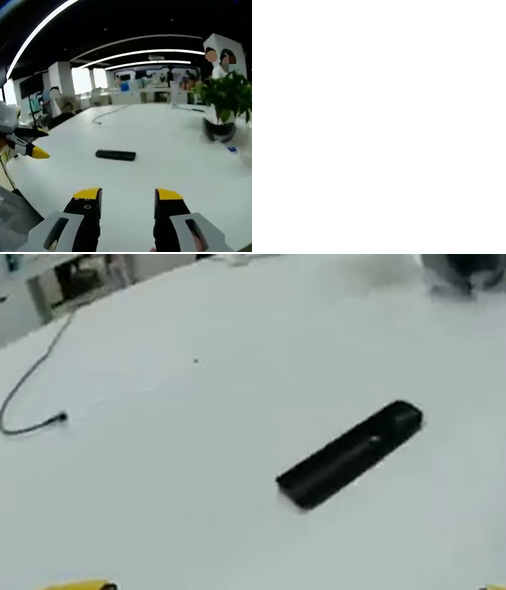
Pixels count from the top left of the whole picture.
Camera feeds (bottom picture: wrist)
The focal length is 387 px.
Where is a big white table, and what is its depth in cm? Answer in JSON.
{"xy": [245, 585], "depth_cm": 24.9}
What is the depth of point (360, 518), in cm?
28.4
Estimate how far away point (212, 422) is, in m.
0.409
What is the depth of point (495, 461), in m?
0.305
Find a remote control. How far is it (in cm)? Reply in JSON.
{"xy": [349, 452], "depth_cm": 33.0}
